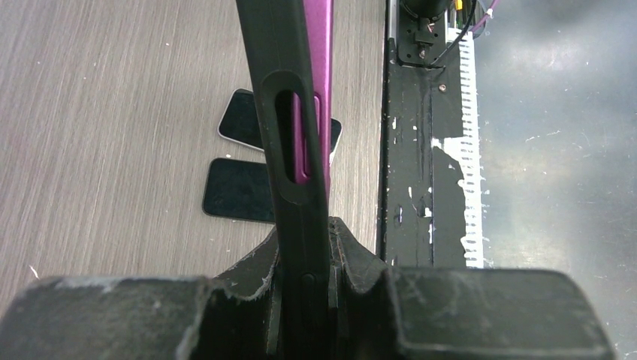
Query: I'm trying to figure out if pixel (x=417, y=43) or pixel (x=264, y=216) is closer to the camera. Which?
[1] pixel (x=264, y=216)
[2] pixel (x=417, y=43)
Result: 1
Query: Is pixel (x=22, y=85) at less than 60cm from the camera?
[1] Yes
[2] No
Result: 1
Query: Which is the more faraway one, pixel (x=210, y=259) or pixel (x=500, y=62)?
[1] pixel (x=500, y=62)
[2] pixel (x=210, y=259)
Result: 1
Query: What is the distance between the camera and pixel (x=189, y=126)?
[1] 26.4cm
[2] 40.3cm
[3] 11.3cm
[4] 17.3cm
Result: 2
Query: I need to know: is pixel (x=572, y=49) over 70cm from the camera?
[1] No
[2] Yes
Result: 1
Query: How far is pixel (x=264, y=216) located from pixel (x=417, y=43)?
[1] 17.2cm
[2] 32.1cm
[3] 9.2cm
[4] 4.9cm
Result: 2
